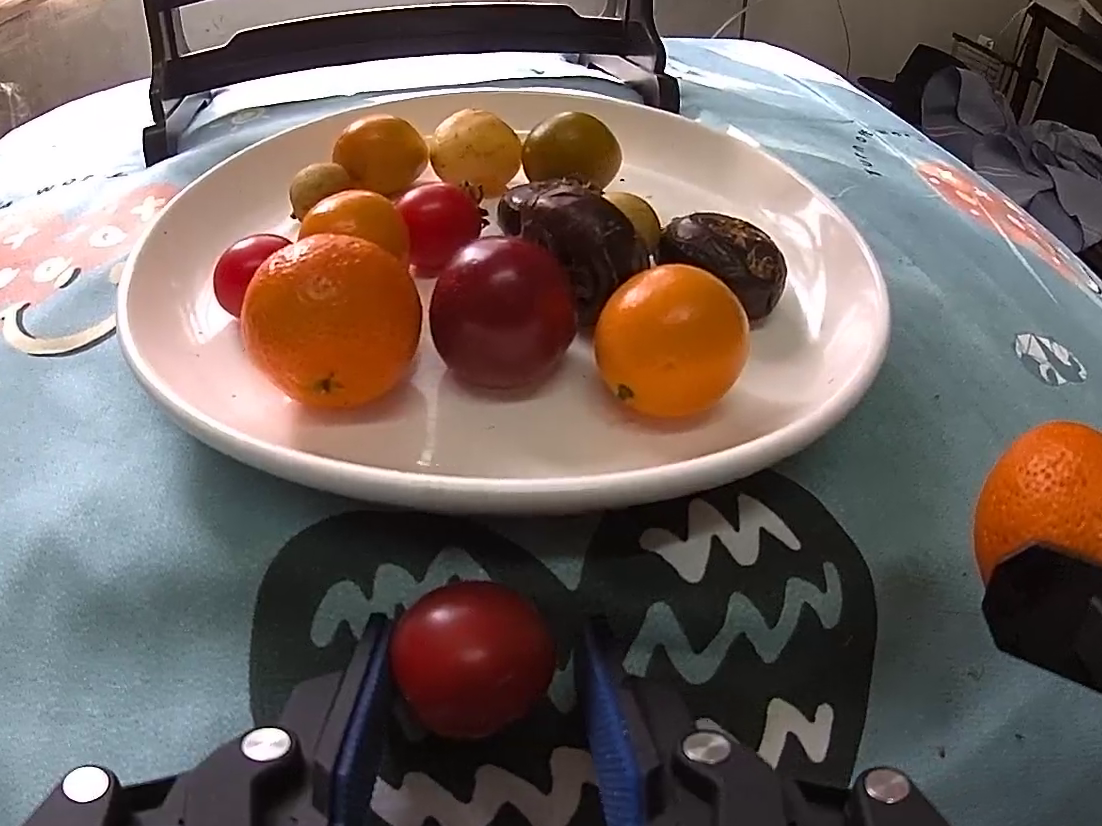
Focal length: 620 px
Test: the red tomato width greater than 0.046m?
No
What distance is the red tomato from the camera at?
0.102m from the camera.
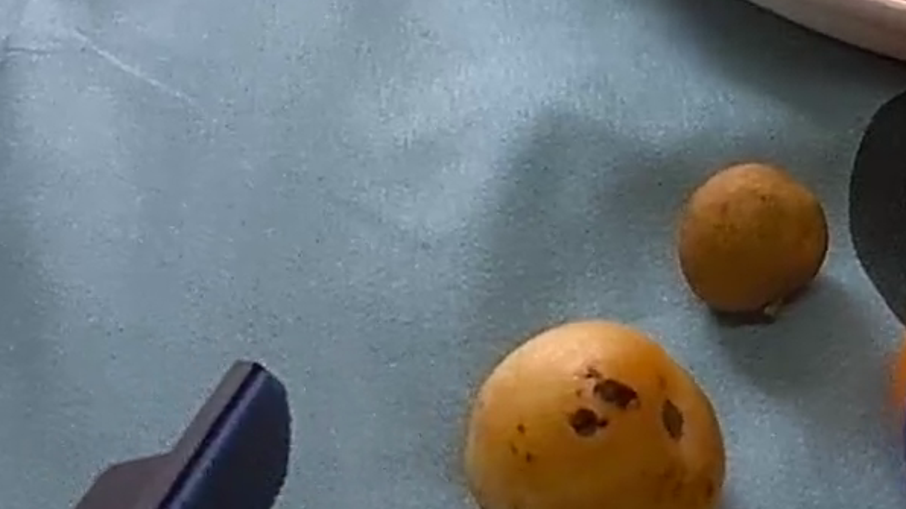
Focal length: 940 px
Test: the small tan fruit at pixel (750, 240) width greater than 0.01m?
Yes
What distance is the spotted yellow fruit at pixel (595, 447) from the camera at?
0.122m from the camera.
